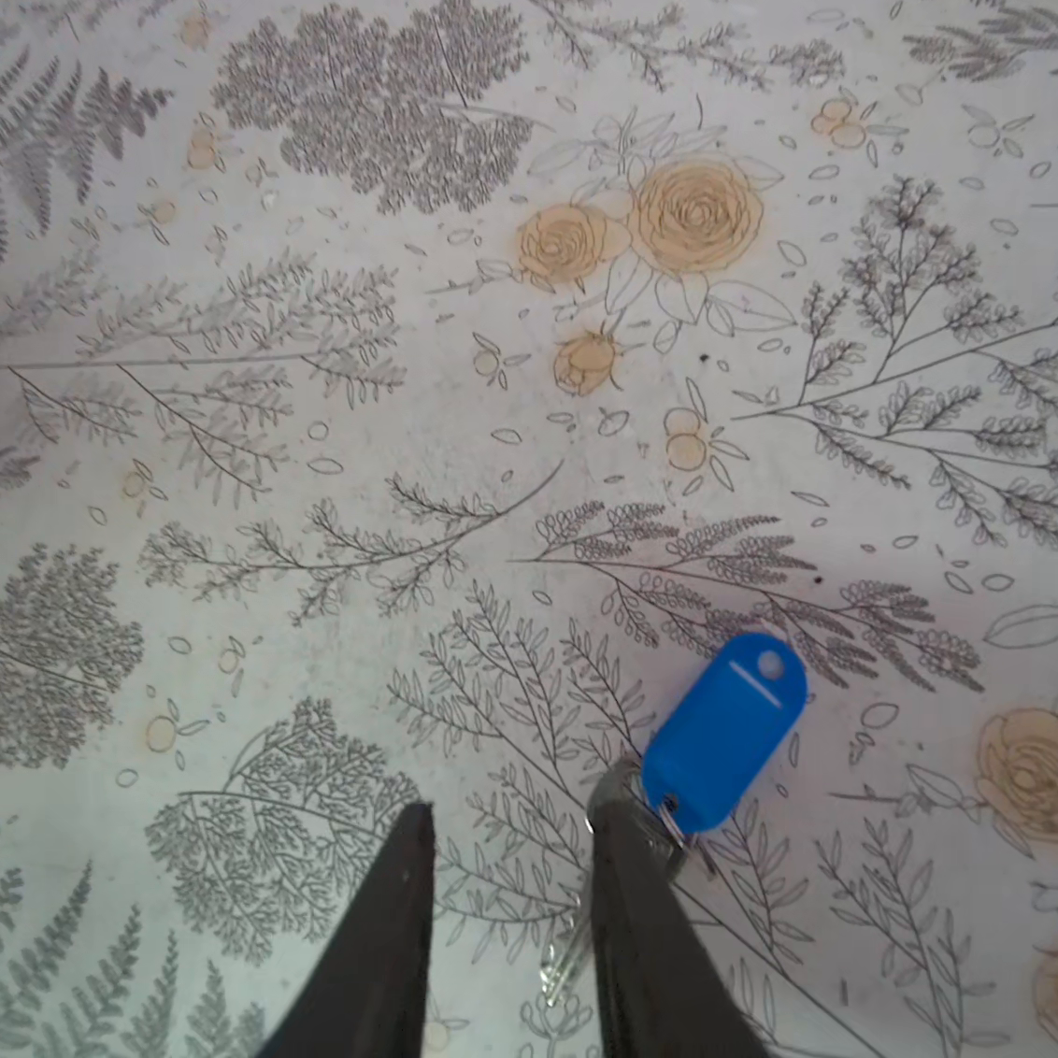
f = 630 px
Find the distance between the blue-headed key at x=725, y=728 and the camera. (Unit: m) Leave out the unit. 0.149
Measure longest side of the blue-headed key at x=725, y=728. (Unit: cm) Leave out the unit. 4.8
